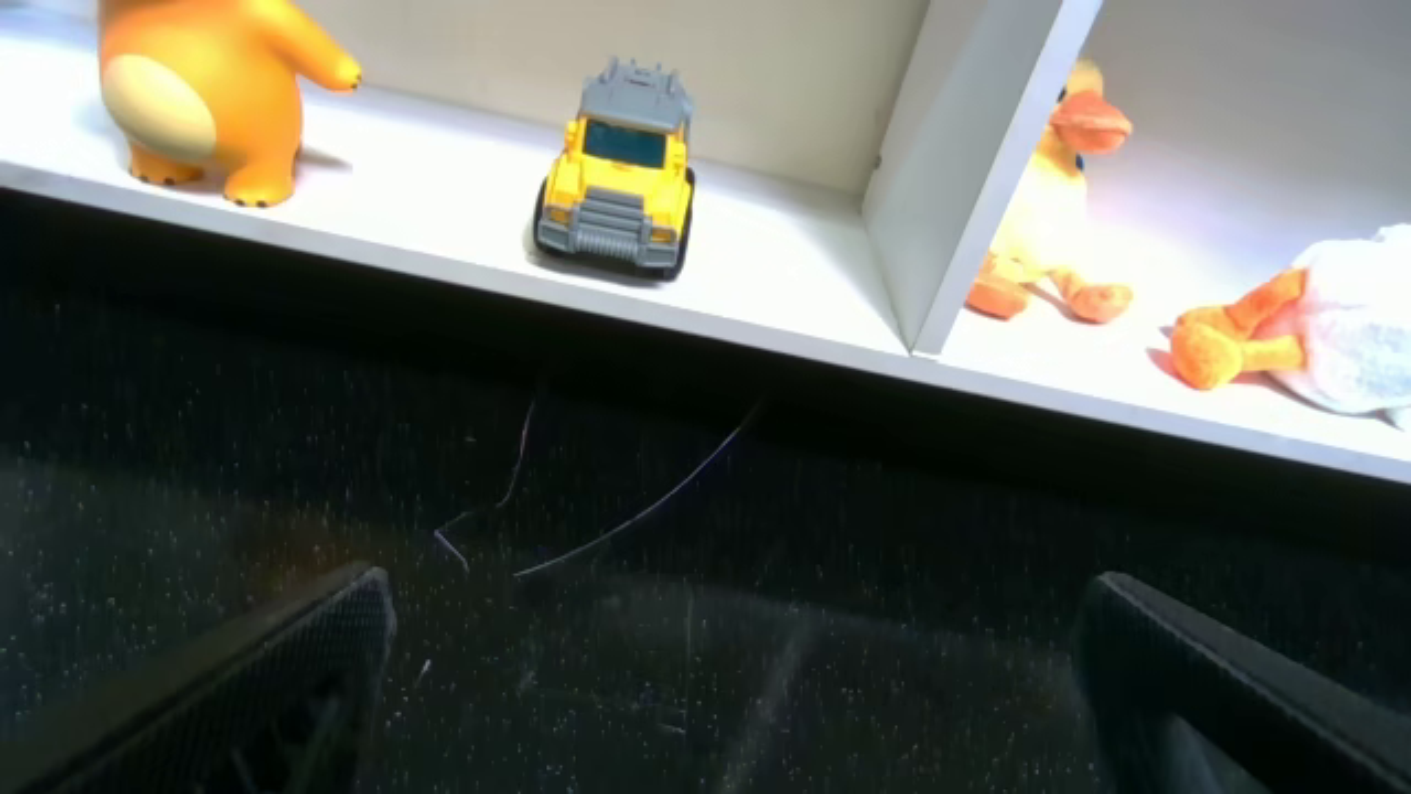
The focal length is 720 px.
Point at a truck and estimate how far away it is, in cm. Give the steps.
Location: (620, 195)
Opposite edges: (604, 259), (646, 69)
Span in the image = √((646 − 604)² + (259 − 69)²) = 195 px
Physical span ≈ 7.9 cm
Depth = focal length × physical span / span in the image = 720 × 7.9 / 195 = 29.2 cm
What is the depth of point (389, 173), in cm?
34.3
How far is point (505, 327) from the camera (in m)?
0.421
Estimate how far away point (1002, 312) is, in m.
0.342
